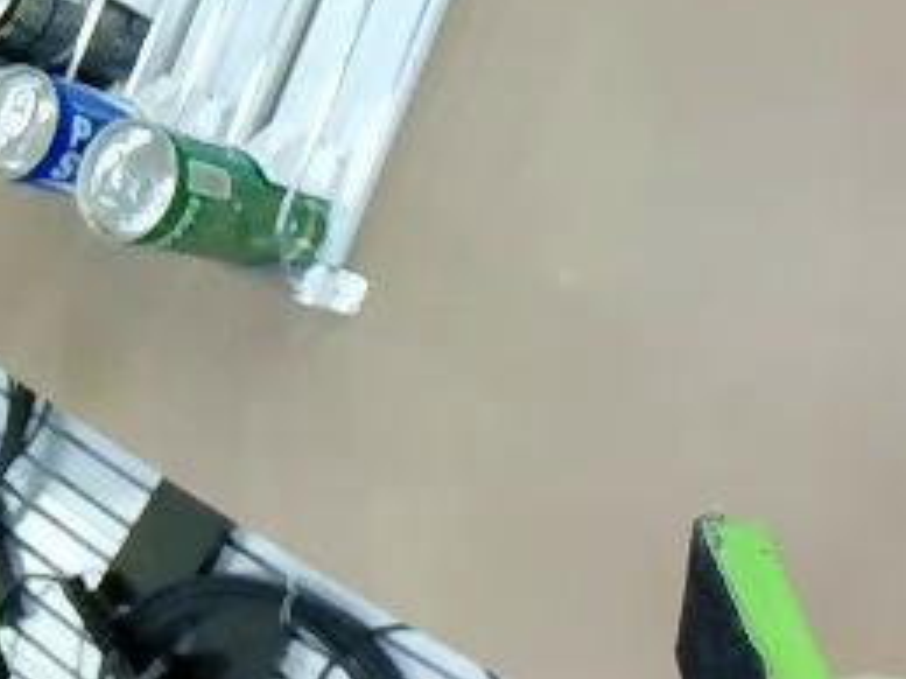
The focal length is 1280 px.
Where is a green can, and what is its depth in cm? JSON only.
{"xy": [166, 190], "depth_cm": 51.0}
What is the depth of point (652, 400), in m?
0.55
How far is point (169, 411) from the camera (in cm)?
66.1
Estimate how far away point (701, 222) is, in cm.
55.0
